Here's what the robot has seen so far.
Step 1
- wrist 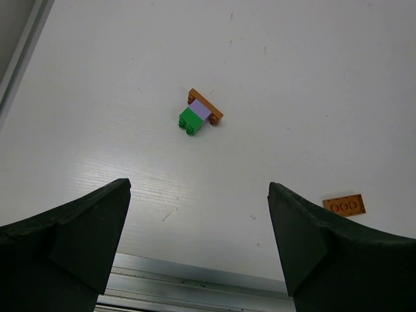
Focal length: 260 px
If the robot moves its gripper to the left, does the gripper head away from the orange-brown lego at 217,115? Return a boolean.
true

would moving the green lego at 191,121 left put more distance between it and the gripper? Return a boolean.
true

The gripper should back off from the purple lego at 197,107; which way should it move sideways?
right

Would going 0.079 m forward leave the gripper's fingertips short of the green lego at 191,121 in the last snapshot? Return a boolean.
true

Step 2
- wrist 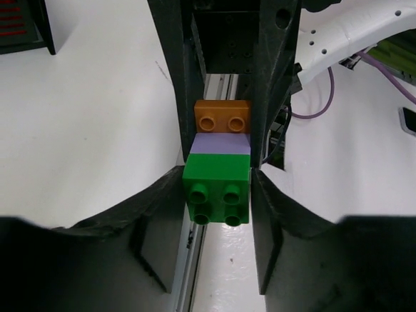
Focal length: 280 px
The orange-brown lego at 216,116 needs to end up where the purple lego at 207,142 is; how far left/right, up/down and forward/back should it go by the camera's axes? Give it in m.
left by 0.005 m; down by 0.015 m; back by 0.002 m

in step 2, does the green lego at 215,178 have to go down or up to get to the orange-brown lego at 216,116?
up

